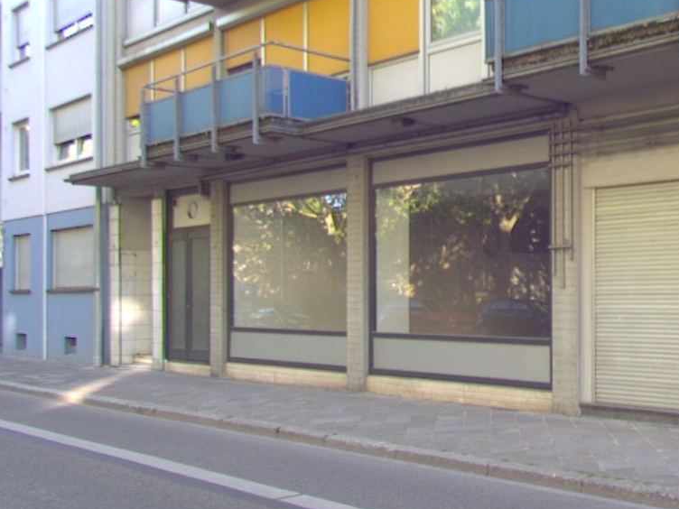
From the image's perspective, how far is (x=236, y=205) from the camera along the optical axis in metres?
16.5

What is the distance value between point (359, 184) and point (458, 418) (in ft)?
14.0

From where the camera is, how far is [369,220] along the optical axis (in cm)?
1333

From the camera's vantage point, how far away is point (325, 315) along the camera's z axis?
17780 mm

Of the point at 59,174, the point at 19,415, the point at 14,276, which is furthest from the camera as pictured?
the point at 14,276

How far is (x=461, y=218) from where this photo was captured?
1999 cm

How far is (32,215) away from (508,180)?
1484 centimetres

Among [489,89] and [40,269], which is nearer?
[489,89]

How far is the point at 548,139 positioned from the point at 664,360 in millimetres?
2980

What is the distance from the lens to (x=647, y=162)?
941cm

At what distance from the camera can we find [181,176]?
17.4 meters

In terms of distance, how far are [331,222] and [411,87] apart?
218 inches

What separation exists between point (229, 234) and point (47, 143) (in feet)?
27.3

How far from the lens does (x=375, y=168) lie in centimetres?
1332

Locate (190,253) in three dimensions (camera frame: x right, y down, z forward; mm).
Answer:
(-2647, -22, 17660)

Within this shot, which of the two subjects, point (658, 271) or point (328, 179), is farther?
point (328, 179)

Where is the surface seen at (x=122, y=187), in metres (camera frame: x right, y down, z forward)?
(-4.19, -1.30, 19.40)

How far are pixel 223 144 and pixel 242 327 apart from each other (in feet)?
13.1

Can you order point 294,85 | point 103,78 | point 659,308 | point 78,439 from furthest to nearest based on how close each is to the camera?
point 103,78
point 294,85
point 78,439
point 659,308

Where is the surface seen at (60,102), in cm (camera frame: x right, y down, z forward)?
(-617, -335, 2255)

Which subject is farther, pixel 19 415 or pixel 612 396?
pixel 19 415

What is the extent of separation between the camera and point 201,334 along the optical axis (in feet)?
56.7

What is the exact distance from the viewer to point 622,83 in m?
9.19
